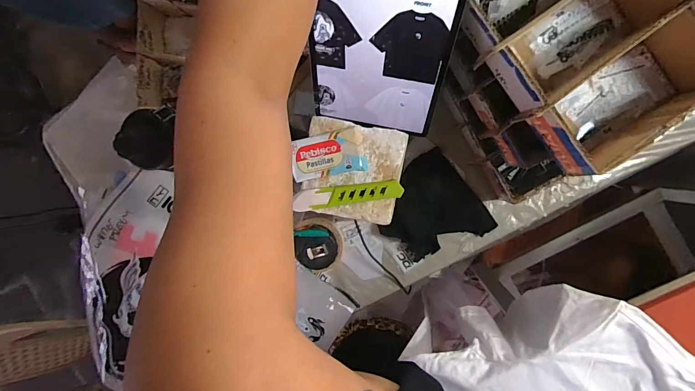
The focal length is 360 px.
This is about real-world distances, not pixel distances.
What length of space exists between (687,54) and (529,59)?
0.514 feet

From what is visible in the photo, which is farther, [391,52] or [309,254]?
[309,254]

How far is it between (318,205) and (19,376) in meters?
0.99

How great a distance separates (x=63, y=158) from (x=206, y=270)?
70.4 centimetres

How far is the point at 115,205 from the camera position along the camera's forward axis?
2.175 ft

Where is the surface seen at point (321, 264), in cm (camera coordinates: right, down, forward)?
(-4.3, 11.6, 60.5)

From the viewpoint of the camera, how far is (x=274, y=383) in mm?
186

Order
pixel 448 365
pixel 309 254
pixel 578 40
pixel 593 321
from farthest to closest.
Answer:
pixel 309 254 → pixel 448 365 → pixel 593 321 → pixel 578 40

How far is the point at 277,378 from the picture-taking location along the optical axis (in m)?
0.19

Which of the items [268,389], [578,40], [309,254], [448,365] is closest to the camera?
[268,389]

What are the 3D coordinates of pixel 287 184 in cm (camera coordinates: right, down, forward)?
(-4.5, -0.8, 27.4)

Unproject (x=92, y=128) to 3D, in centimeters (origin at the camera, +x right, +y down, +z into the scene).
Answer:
(-49.7, -13.0, 70.5)

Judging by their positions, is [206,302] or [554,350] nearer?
[206,302]

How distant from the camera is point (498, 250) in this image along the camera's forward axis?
1334 millimetres

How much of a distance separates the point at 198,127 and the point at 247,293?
123 mm

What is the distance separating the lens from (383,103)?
47.6 centimetres

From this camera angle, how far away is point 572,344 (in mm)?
473

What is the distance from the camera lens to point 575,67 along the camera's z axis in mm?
414

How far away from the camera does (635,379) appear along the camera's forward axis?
0.46 meters

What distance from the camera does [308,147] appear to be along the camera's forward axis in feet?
1.66

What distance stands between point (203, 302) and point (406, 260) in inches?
18.61

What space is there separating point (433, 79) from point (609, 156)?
0.656 ft

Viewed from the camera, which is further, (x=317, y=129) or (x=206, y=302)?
(x=317, y=129)
